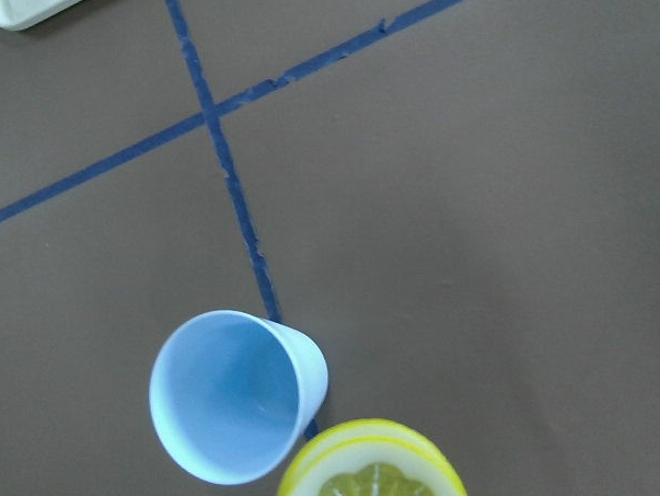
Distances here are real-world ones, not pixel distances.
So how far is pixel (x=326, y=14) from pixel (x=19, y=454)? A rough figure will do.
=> 37 centimeters
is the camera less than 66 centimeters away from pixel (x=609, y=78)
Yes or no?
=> yes
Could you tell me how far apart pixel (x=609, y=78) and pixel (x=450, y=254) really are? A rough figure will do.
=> 13 centimeters
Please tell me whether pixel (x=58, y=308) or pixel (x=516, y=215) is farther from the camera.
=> pixel (x=58, y=308)
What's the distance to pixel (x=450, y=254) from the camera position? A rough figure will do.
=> 30 centimeters
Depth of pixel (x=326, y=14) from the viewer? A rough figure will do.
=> 34 centimeters
